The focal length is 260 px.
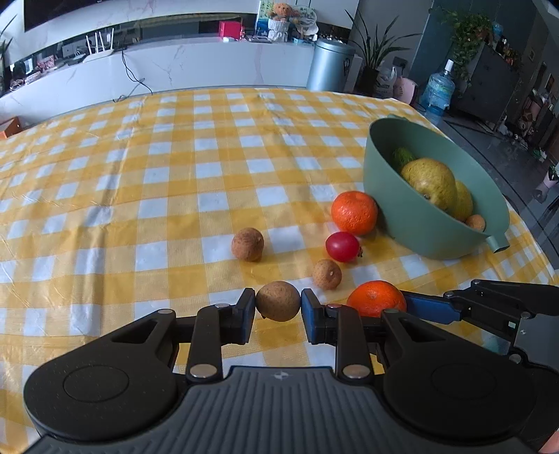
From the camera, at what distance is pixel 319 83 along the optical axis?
1.412m

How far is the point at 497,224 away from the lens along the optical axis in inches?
8.61

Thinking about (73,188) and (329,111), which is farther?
(329,111)

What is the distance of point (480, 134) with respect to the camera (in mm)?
2047

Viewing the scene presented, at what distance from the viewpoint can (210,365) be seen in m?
0.063

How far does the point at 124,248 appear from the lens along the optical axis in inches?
8.07

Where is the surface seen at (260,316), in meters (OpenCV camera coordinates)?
(-0.015, 0.062, 0.190)

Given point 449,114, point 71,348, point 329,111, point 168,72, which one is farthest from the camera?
point 449,114

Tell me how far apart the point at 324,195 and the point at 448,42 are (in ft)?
9.093

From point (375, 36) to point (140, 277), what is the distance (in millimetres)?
2228

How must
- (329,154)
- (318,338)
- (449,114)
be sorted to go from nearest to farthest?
(318,338)
(329,154)
(449,114)

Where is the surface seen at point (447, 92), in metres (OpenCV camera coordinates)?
(1.516, -1.285, 1.749)

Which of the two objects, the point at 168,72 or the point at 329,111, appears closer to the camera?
the point at 329,111

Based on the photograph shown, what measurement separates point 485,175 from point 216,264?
34.4 cm

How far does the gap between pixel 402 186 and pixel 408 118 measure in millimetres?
445

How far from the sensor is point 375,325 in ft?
0.297

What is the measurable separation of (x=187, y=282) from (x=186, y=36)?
5.987ft

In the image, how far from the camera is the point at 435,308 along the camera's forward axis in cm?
14.6

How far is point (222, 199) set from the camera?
0.260 m

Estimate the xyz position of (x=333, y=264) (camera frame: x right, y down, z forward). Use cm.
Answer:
(4.2, 2.5, 20.5)

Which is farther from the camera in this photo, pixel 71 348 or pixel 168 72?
pixel 168 72

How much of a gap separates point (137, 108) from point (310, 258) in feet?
1.286

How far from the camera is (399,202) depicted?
0.696 ft
